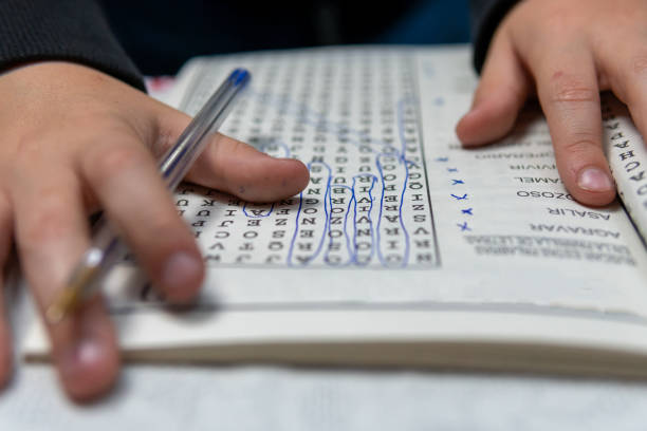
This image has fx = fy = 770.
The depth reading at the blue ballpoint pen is 301 millimeters.
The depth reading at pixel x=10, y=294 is 287 millimeters.
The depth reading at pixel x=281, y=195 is 322 millimeters.
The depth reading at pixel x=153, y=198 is 268 millimeters.
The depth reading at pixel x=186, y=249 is 261 millimeters.
